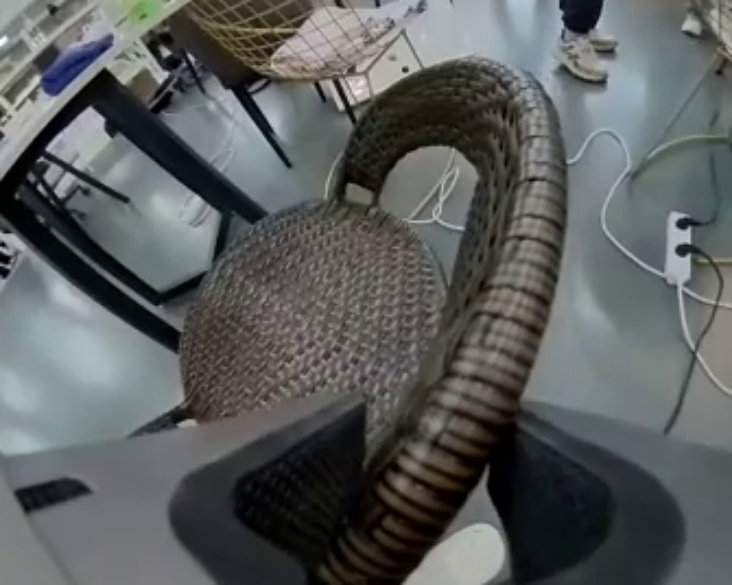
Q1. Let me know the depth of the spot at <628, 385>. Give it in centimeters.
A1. It's roughly 57.4 centimeters from the lens.

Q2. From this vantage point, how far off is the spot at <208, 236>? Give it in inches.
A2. Roughly 51.7 inches from the viewpoint.

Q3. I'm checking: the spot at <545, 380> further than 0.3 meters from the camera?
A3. yes

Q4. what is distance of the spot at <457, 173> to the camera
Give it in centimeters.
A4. Its depth is about 94.2 centimeters.

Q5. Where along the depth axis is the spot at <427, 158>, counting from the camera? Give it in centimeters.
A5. Roughly 103.4 centimeters from the viewpoint.

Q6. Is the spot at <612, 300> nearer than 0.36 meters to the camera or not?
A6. no

